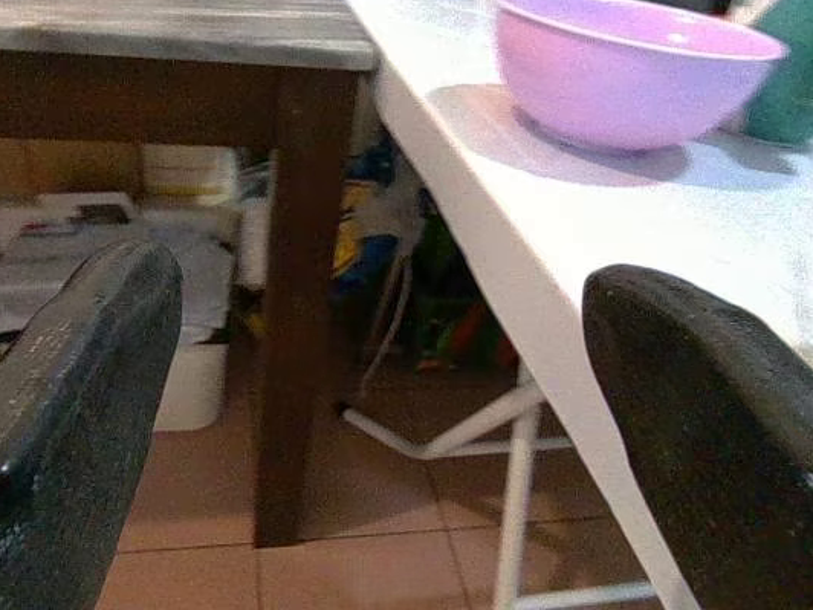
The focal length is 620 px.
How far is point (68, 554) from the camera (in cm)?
6.4
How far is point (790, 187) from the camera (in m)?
0.320
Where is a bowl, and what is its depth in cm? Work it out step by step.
Position in the image: (608, 71)
Endpoints: (498, 57), (753, 93)
Apparent span = √((753 - 498)² + (93 - 57)²) = 258 px
Physical span ≈ 12.2 cm
Depth = focal length × physical span / apparent span = 620 × 12.2 / 258 = 29.3 cm
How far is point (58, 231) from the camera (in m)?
0.924
